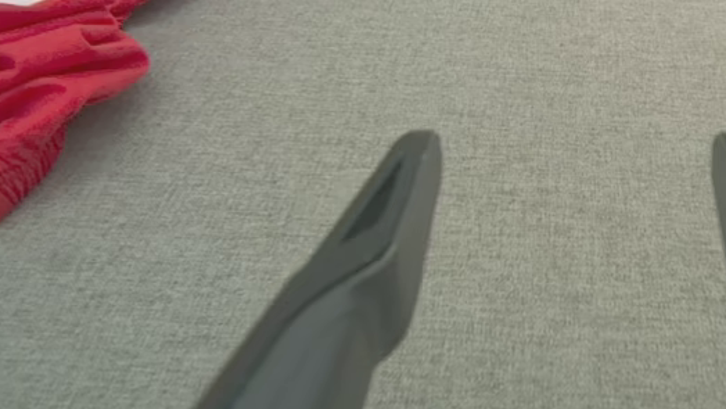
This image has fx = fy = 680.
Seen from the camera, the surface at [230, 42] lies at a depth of 0.299 m.
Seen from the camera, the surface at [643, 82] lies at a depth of 0.244 m.
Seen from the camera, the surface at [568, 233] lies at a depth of 0.204 m.
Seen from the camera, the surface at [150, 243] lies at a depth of 0.231 m.
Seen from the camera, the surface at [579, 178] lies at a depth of 0.217 m.
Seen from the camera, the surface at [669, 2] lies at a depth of 0.280 m.
